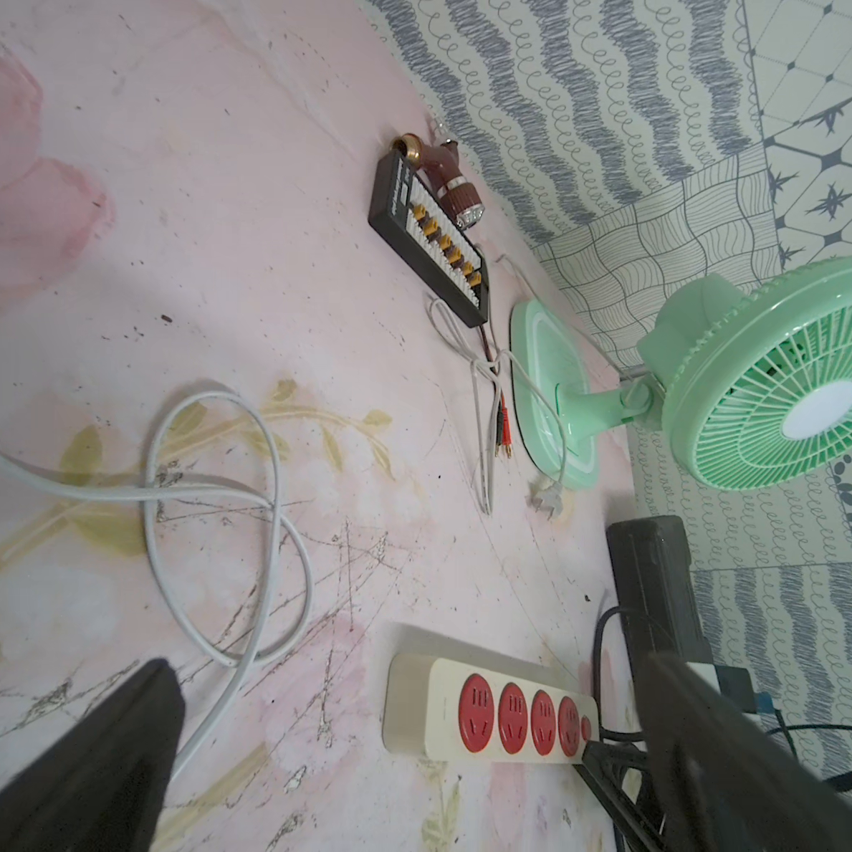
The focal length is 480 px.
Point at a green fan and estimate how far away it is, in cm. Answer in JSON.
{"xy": [786, 366], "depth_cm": 37.3}
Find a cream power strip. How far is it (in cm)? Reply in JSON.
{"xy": [461, 710], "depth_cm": 27.3}
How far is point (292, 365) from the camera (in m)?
0.269
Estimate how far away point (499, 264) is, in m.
0.544
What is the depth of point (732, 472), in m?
0.451
